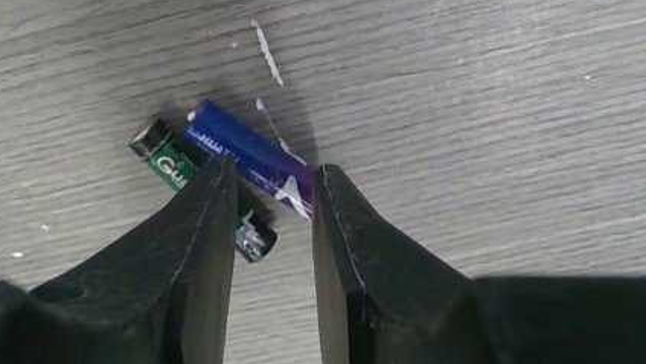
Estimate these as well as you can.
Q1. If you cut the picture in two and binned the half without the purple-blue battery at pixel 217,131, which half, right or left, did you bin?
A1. right

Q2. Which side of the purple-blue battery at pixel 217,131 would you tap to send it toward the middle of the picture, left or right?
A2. left

